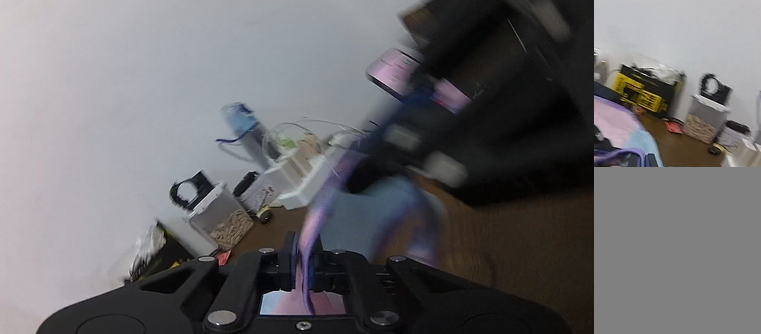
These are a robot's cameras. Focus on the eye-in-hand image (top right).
> What distance is the yellow-black box at 646,95 from the camera at? [m] A rough figure will do.
0.66 metres
> What's the as-the-crow-flies distance from the spot at 700,114 to the yellow-black box at 646,95? [m] A rough figure will do.
0.17 metres
> From this vantage point, how far off is the spot at 700,114? [m] A rough figure will do.
0.61 metres
> What's the camera depth reading for the spot at 617,25? [m] A rough figure will do.
0.74 metres
> The spot at 594,45 is how far from the camera? [m] A rough figure will do.
0.76 metres
